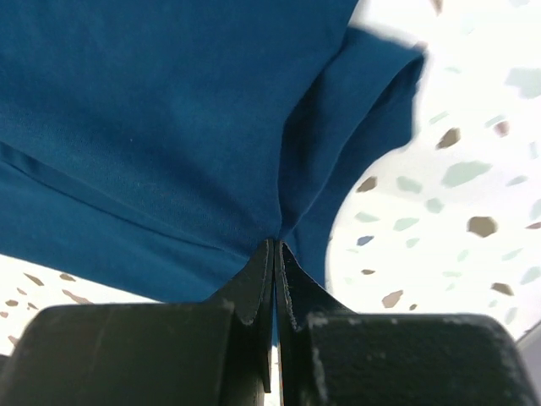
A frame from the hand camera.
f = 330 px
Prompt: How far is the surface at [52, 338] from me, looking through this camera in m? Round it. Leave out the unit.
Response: 0.03

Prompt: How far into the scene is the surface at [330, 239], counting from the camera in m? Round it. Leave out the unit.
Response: 0.22

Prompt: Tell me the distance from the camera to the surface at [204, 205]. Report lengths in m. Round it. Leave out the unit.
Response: 0.19

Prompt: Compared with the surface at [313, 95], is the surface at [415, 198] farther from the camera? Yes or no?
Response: Yes.

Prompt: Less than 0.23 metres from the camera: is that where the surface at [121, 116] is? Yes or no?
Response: Yes.

